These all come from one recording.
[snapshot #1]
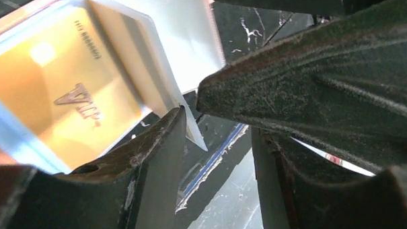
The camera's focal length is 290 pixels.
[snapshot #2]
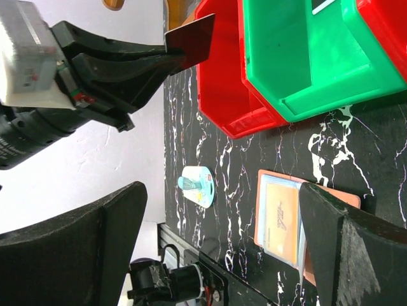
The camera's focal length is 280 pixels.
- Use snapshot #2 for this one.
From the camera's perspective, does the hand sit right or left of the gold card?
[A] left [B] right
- A
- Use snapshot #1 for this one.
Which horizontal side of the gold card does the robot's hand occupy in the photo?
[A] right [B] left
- A
